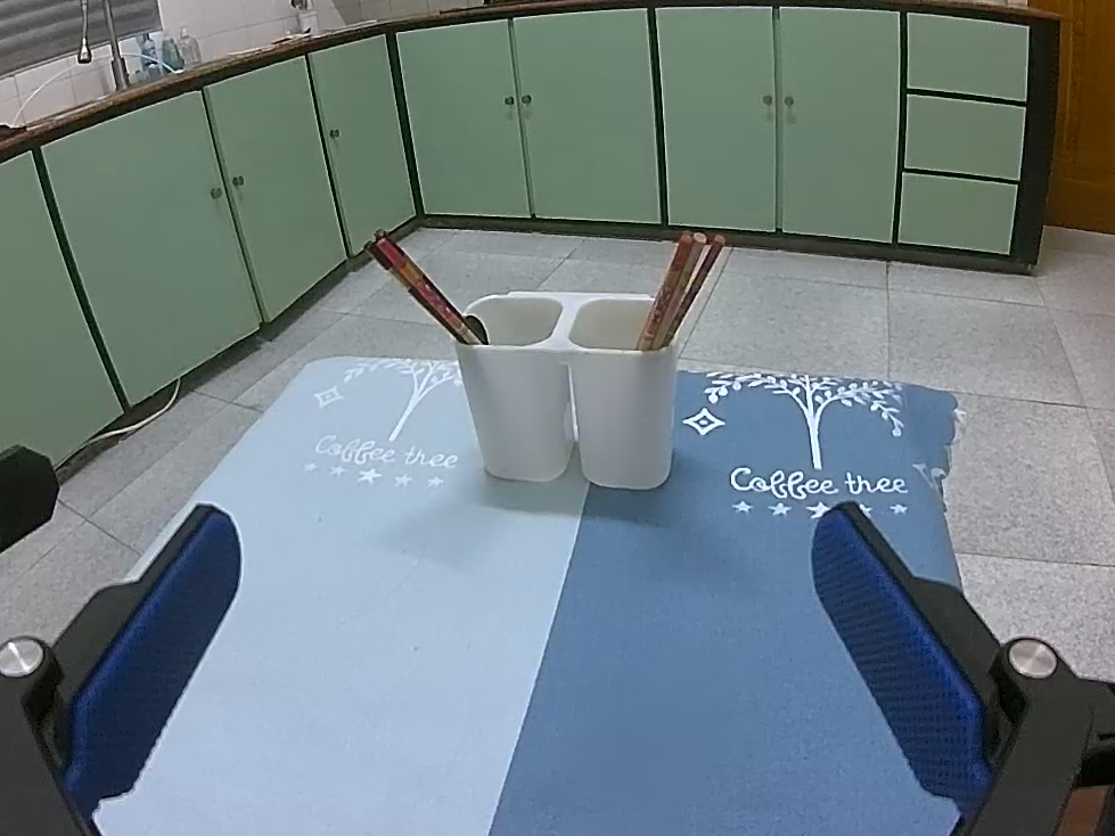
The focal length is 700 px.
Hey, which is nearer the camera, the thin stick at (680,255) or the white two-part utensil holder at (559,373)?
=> the thin stick
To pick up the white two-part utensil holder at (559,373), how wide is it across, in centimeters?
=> 14.3 cm
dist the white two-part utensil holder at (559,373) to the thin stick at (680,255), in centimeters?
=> 13.1 cm
